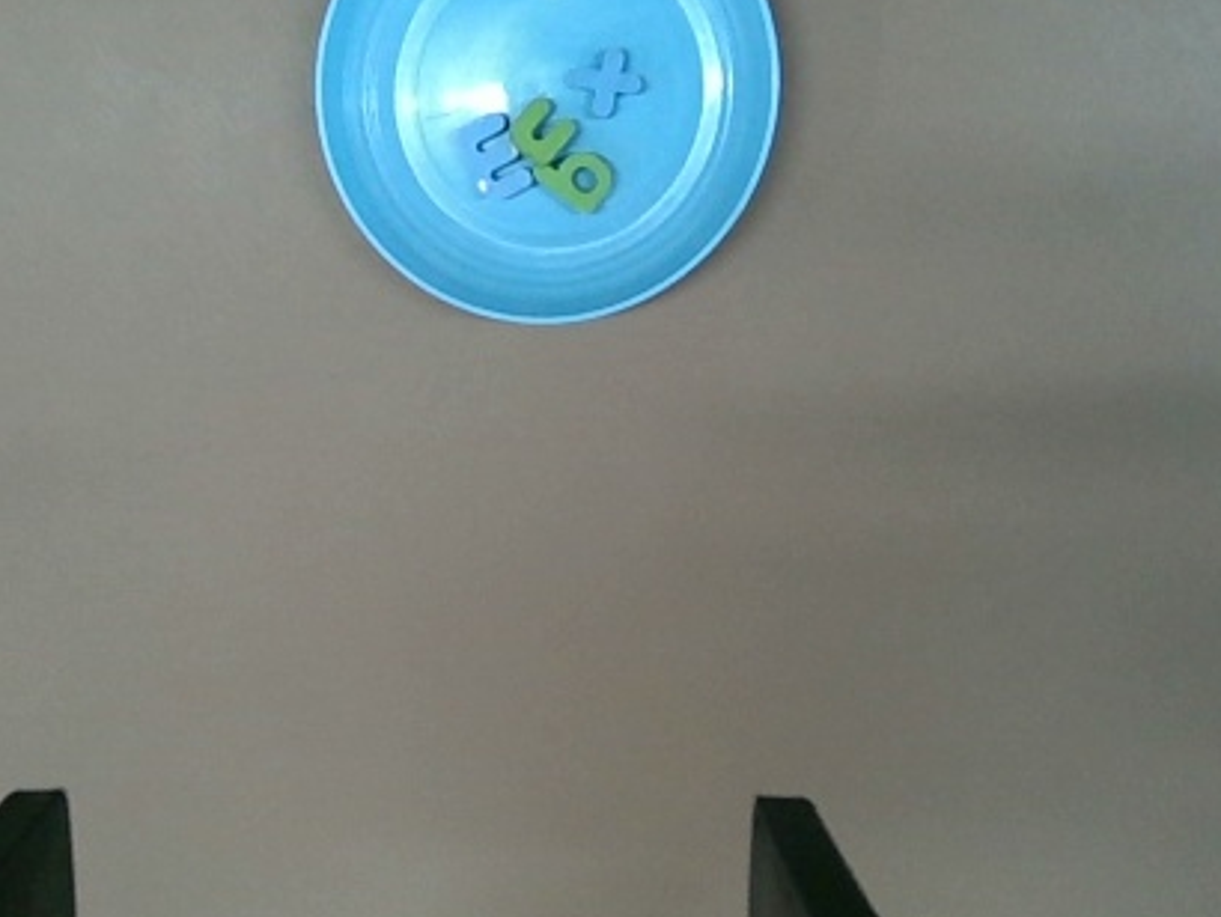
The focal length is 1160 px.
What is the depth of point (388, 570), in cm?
58.4
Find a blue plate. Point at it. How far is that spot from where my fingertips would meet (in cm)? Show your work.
Where the fingertips would meet: at (410, 863), depth ≈ 16.4 cm
Blue plate: at (549, 43), depth ≈ 50.9 cm
Forward = object depth - fingertip depth = 50.9 - 16.4 = 34.5 cm
Right of the fingertips ≈ 4.0 cm
Down from the fingertips ≈ -23.2 cm
Total distance = sqrt(forward^2 + right^2 + down^2) = sqrt(34.5^2 + 4.0^2 + (-23.2)^2) = 41.8 cm
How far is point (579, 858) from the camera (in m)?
0.608
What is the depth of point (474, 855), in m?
0.616
